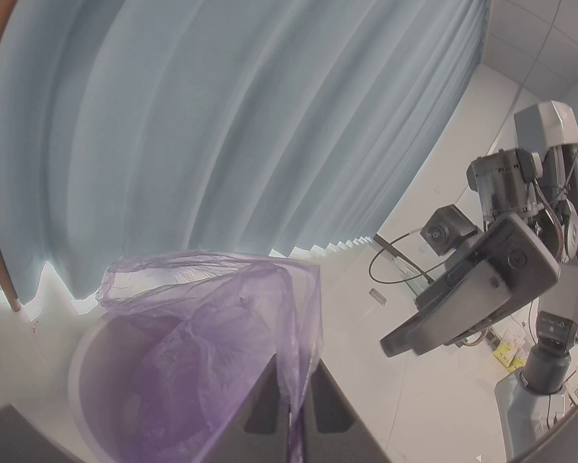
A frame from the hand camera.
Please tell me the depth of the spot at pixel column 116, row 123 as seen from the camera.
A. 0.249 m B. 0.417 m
A
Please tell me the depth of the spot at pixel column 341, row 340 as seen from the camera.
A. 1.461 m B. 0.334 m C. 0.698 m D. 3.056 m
C
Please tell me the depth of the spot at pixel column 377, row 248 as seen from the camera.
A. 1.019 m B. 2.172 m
B
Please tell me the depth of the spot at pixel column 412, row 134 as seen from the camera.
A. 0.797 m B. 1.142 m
B
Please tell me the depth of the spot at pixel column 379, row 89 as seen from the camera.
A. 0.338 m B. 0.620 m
B
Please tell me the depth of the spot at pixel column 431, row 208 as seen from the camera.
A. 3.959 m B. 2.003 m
B
